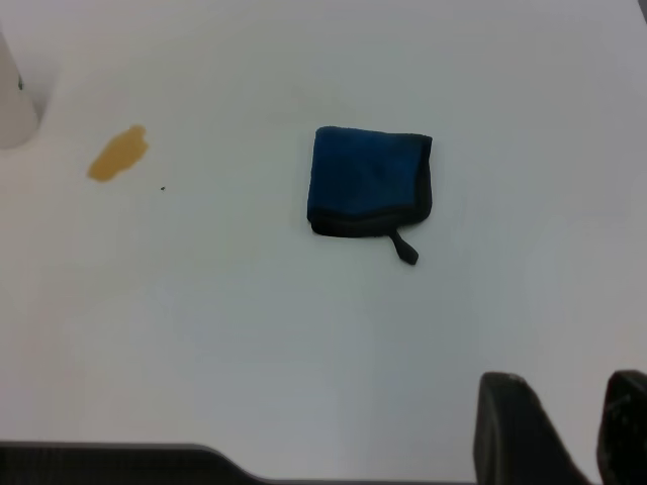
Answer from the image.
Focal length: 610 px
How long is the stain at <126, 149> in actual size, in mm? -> 74 millimeters
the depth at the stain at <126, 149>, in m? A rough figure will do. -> 0.63 meters
